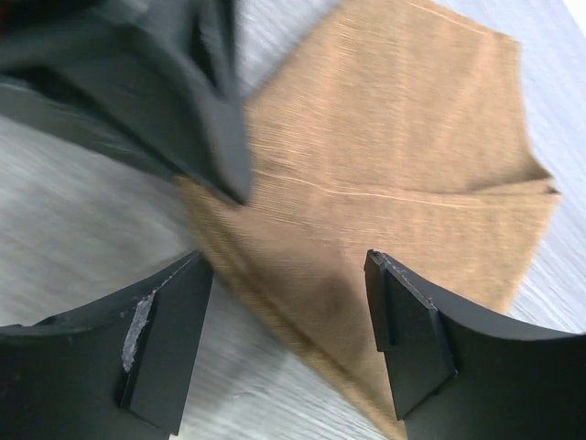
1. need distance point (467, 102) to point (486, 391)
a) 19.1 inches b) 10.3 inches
b
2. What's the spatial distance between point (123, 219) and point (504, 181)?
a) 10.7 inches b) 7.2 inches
a
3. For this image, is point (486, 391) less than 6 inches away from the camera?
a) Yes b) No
a
